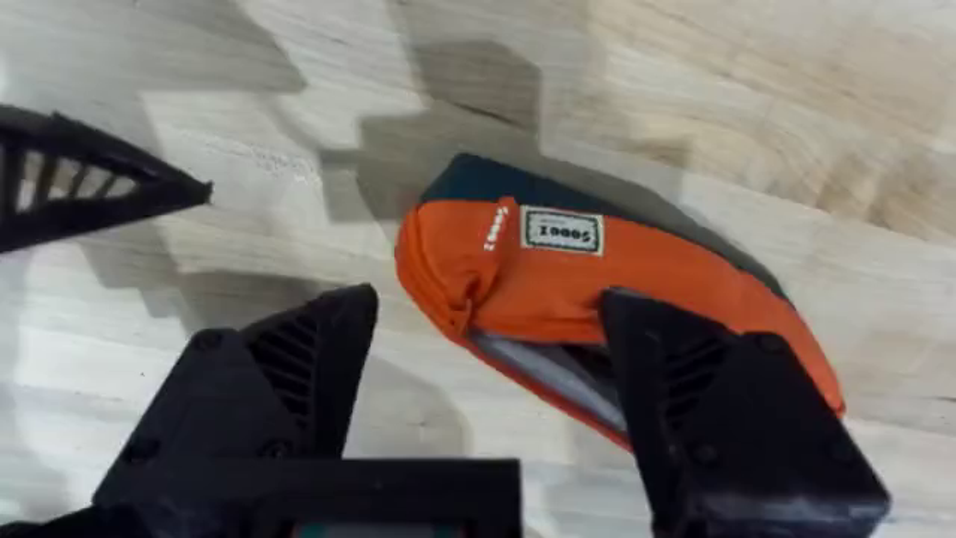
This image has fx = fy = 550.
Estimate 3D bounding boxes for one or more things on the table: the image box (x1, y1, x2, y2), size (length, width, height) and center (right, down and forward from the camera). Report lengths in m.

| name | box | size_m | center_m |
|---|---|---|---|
| orange pencil case | [396, 154, 844, 448] | [0.197, 0.064, 0.103] | [0.063, 0.011, 0.245] |

